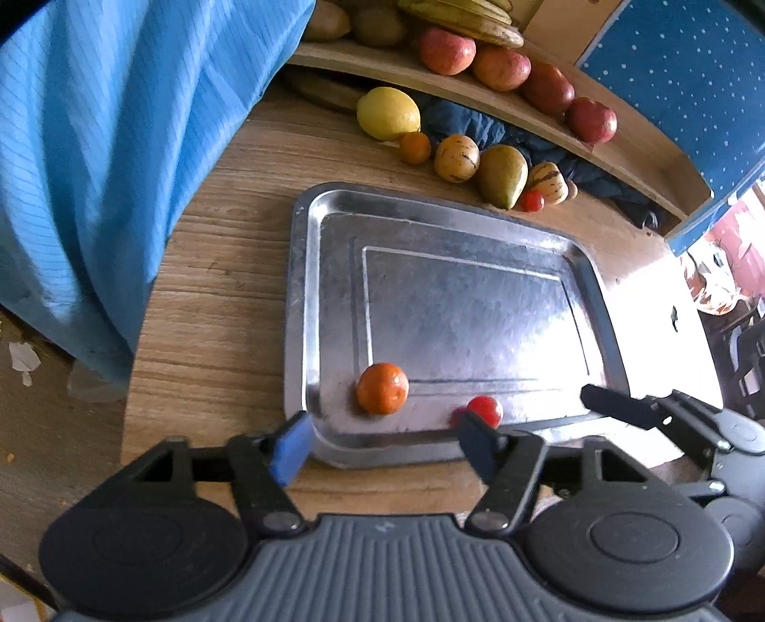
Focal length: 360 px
If the image were rotated by two quarter turns, would the tan fruit at 503,173 sit on the right or left?
A) right
B) left
B
To bring the tan fruit at 503,173 horizontally closer to the orange fruit at 383,383, is moving it leftward in the image the wrong way?
A) yes
B) no
B
